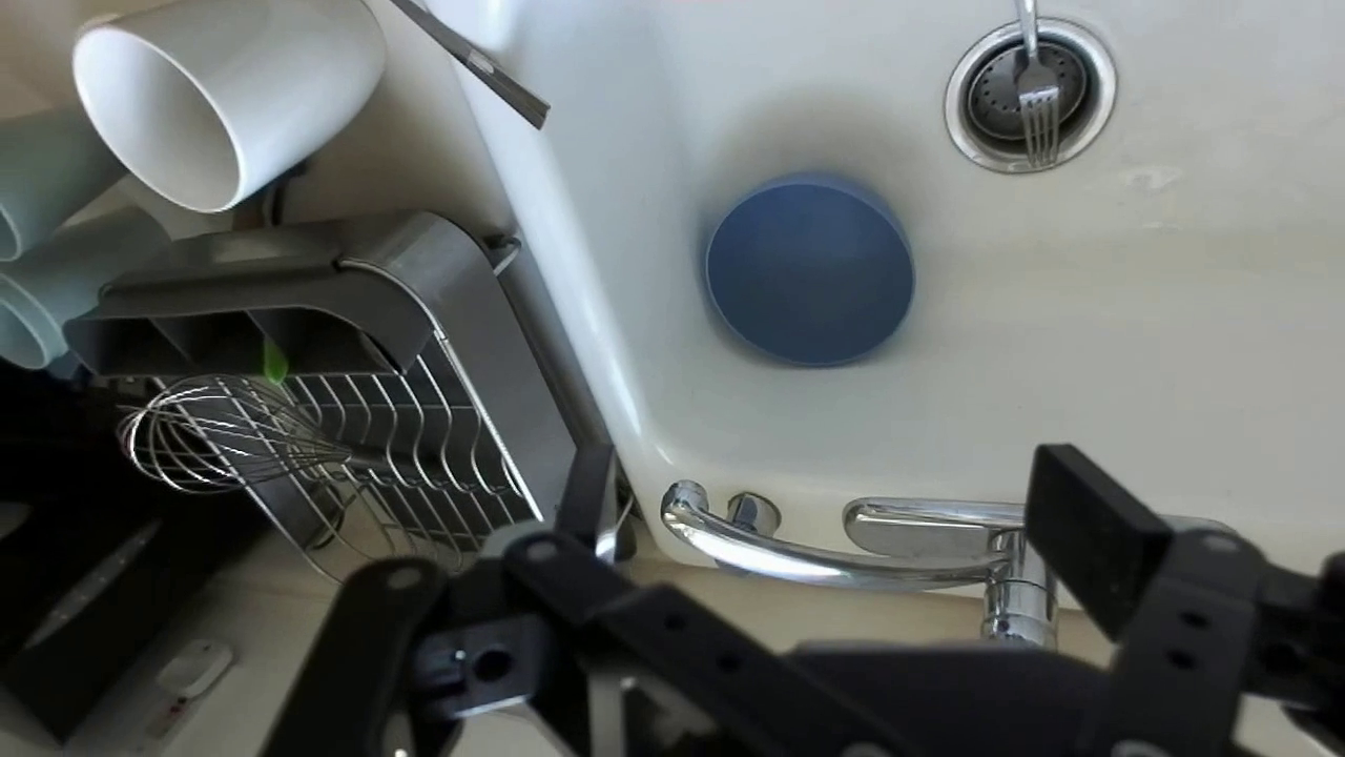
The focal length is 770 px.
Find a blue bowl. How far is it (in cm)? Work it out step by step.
Position in the image: (810, 269)
Opposite edges: (730, 326), (894, 216)
Size in pixels = √((894 - 730)² + (326 - 216)²) = 197 px
Real size ≈ 17.2 cm
Depth = focal length · real size / size in pixels = 770 · 17.2 / 197 = 67.2 cm
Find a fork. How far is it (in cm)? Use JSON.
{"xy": [1038, 85], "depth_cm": 55.3}
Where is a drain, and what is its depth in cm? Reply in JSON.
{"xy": [983, 117], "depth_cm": 57.9}
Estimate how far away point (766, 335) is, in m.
0.69
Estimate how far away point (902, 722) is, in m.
0.08
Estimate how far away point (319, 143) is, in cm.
48.5
